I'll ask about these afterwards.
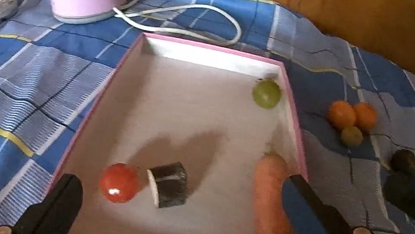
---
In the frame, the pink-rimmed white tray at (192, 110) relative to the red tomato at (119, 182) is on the right.
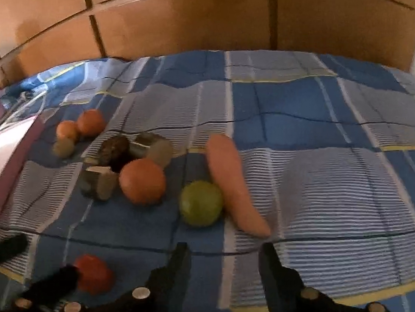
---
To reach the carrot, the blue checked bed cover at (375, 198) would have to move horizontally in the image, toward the left.
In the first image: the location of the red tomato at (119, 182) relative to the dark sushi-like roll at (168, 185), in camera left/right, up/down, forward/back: 36 mm to the left, 0 mm up and 3 mm forward
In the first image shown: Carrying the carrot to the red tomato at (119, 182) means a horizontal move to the left in the frame.
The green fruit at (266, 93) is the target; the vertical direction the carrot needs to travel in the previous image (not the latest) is up.
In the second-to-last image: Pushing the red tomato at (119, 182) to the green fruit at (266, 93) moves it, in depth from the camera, farther
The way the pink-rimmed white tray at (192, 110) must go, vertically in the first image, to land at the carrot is down.
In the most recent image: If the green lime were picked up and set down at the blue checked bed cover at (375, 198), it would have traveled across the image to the right.
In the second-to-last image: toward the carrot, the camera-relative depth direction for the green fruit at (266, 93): closer
